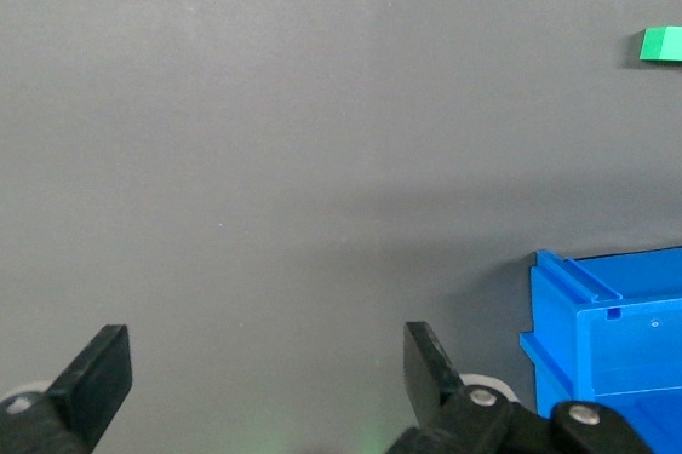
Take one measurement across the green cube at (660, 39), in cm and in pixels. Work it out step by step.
Real size ≈ 3.6 cm
Edges: (660, 27), (660, 59)
Apparent size = 59 - 27 = 32 px
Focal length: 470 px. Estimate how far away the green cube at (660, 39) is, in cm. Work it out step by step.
Distance = focal length * real size / apparent size = 470 * 3.6 / 32 = 52.9 cm
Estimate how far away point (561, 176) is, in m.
0.579
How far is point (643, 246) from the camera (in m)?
0.596
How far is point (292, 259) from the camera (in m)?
0.614
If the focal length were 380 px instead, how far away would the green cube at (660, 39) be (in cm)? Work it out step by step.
Distance = focal length * real size / apparent size = 380 * 3.6 / 32 = 42.8 cm
